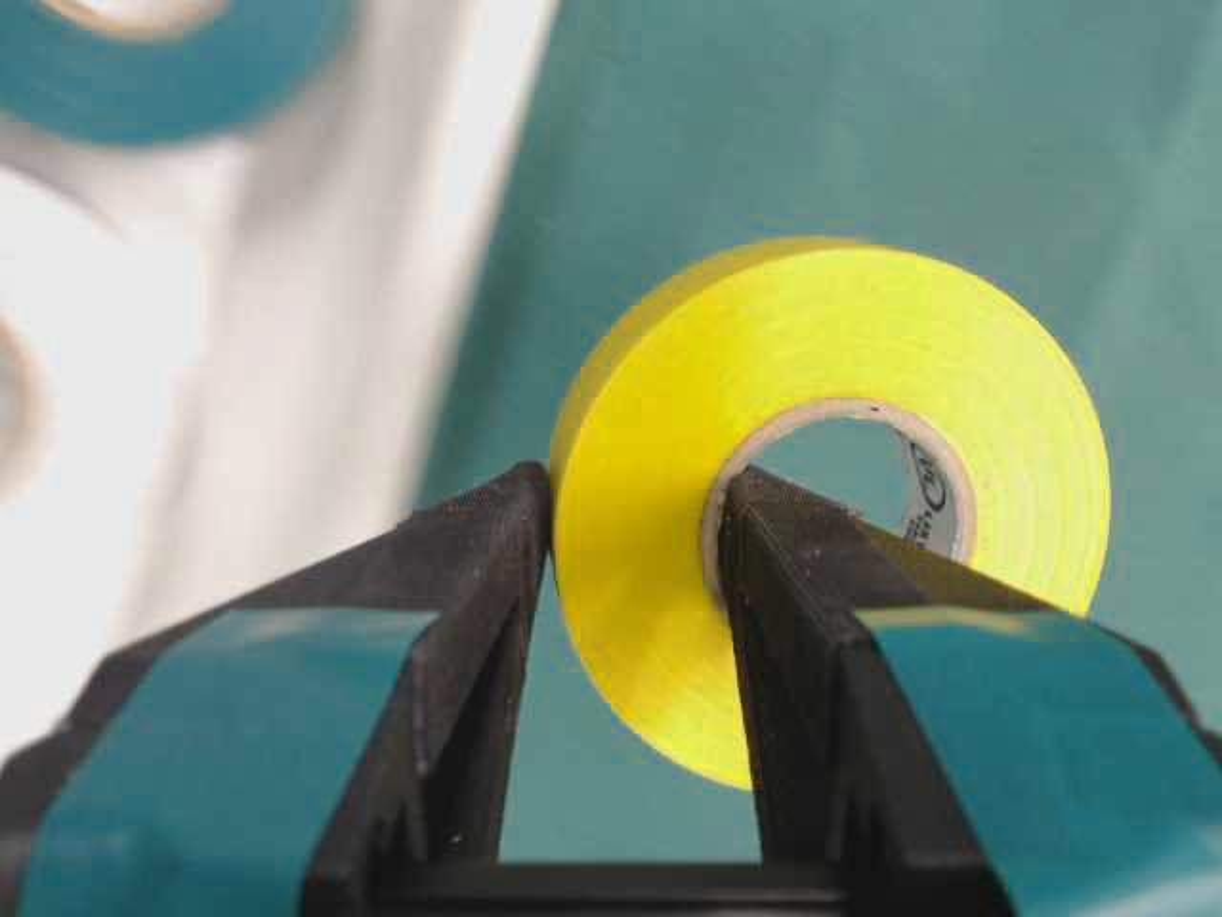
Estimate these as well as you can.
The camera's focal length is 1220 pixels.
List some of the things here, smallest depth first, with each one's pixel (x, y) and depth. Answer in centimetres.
teal tape roll: [63, 75]; 19.2 cm
white tape roll: [90, 354]; 19.7 cm

